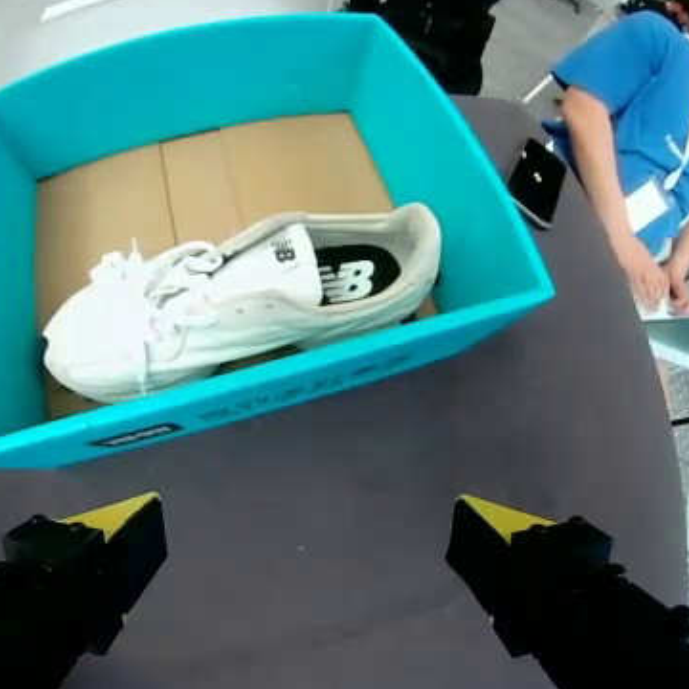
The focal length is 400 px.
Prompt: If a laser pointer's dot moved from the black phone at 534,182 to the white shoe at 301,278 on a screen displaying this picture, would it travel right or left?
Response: left

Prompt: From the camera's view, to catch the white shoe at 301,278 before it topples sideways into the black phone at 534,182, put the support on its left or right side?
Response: right

